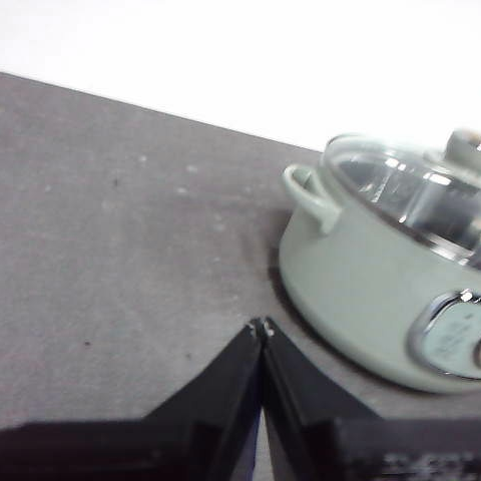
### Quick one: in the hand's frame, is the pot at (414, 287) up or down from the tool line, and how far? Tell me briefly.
Move 7.2 centimeters down.

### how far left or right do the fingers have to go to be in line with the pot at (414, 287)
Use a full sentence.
To be in line with the pot at (414, 287), the fingertips should slide 10.9 centimeters right.

